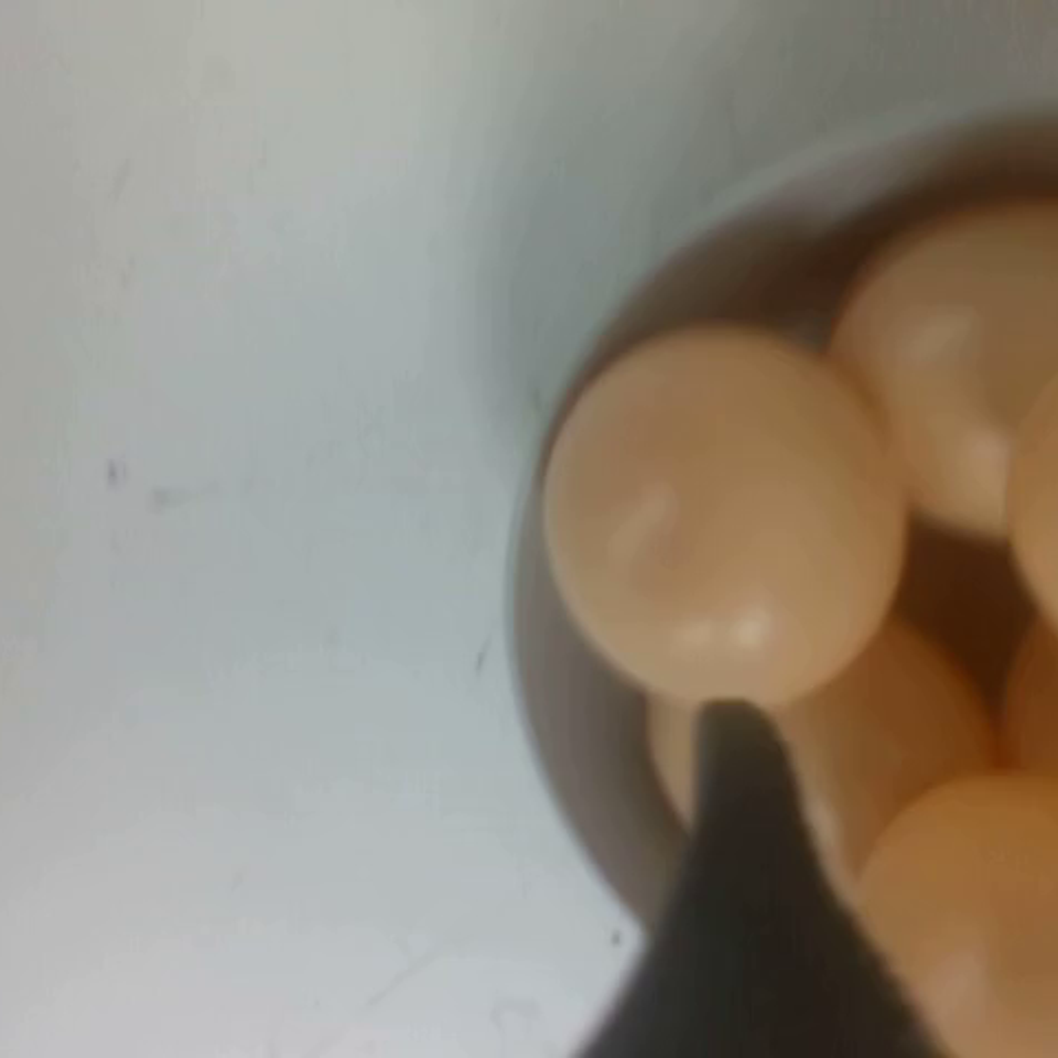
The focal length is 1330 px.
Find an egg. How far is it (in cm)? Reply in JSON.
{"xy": [728, 508], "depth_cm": 15.0}
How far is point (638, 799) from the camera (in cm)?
19.3
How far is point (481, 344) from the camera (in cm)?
22.8
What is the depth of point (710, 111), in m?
0.207
